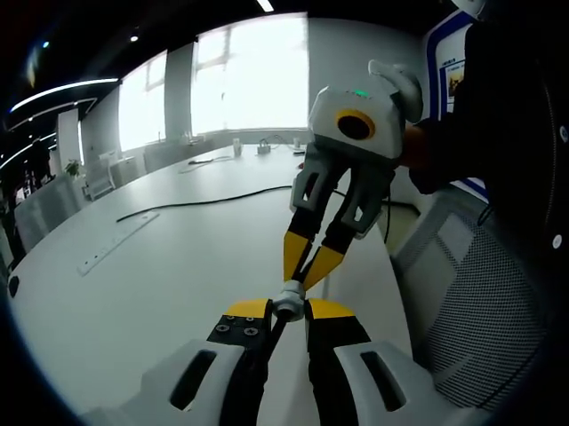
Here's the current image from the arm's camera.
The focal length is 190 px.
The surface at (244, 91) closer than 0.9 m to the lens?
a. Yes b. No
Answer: b
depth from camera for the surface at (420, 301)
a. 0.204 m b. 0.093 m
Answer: a
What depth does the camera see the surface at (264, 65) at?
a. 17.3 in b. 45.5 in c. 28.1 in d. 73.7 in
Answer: d
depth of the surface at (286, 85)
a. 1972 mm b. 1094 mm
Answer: a
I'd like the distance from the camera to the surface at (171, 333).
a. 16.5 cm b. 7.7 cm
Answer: a
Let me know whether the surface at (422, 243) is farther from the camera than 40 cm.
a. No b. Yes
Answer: a
